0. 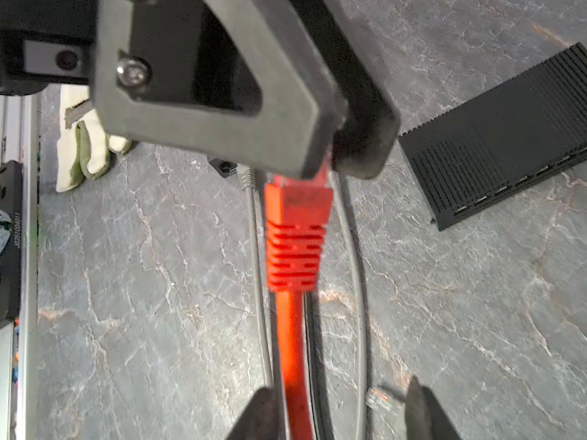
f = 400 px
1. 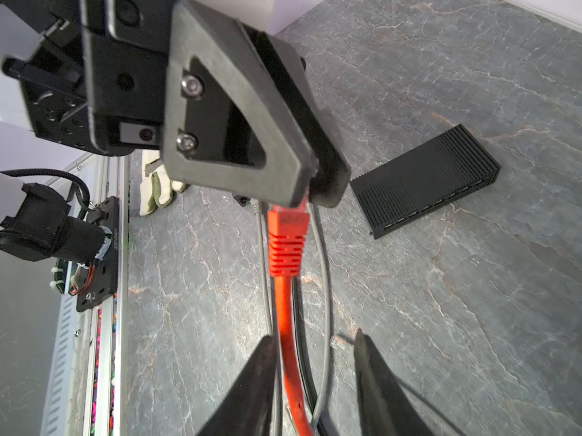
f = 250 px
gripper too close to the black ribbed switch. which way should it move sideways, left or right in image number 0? left
